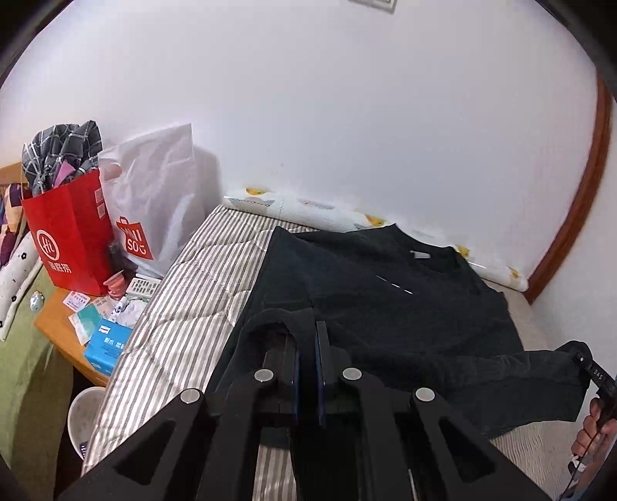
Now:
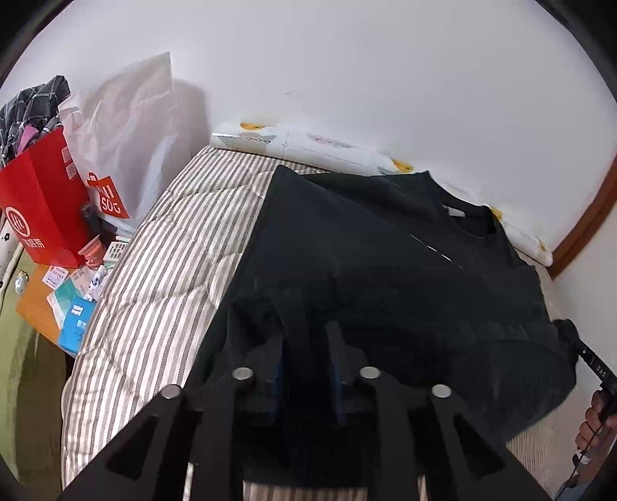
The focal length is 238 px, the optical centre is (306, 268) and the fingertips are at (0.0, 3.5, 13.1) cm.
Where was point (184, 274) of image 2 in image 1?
[210, 302]
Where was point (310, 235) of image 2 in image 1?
[298, 277]
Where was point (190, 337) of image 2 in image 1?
[214, 344]
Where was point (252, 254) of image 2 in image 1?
[259, 289]
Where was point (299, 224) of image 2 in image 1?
[291, 270]
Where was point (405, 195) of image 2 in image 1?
[375, 244]
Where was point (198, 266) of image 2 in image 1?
[219, 298]
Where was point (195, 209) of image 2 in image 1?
[215, 256]
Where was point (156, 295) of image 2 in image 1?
[188, 315]
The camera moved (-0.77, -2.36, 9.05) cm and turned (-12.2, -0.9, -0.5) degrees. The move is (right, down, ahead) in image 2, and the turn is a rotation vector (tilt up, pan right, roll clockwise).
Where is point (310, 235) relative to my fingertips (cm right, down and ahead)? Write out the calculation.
Same point in image 1: (298, 277)
Lens distortion: small
Corrected for the turn = (298, 277) rotated by (12.2, 0.9, 0.5) degrees = (302, 226)
Shift in y = 226 - 235 = -9 px, too small to triangulate
Estimated depth ≈ 21.0 cm
Right of the camera = (x - centre x) × depth / focal length = (310 - 306) × 21.0 / 238 = 0.4 cm
Down from the camera = (y - centre y) × depth / focal length = (235 - 268) × 21.0 / 238 = -2.9 cm
From the fingertips = (right, down, depth) - fingertips = (0.4, -2.9, 21.0) - (0.0, 3.5, 13.1) = (0.4, -6.4, 7.9) cm
Between the fingers? no
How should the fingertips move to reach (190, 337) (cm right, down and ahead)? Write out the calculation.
Same point in image 1: (214, 344)
Lens distortion: large, but it mostly cancels out here
Corrected for the turn = (214, 344) rotated by (12.2, 0.9, 0.5) degrees = (222, 290)
Shift in y = 290 - 337 = -47 px
Pixels from centre = 290 - 268 = 22 px
Depth = (focal length × move down - pixels from centre × move ahead) / shift = (238 × (-2.36) - 22 × 9.05) / (-47) = (-561.68 - 199.1) / (-47) = -760.78 / (-47) = 16.2 cm
Right of the camera ≈ -8.9 cm
Down from the camera ≈ 5.3 cm
From the fingertips = (right, down, depth) - fingertips = (-8.9, 5.3, 16.2) - (0.0, 3.5, 13.1) = (-8.9, 1.8, 3.1) cm
Between the fingers? no
